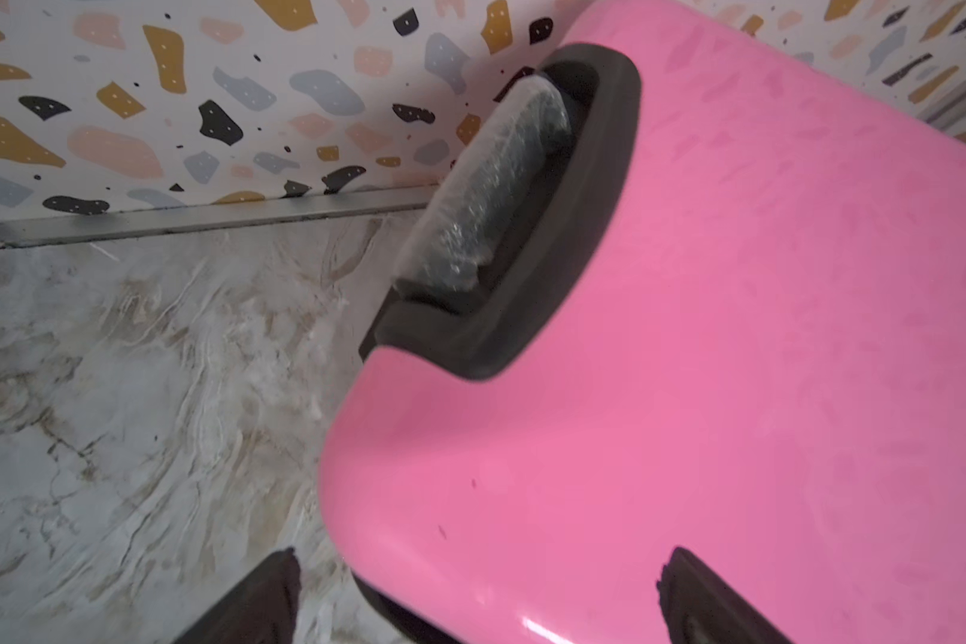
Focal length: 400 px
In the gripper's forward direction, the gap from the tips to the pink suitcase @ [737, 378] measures 3.4 in.
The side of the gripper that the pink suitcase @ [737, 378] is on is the right.
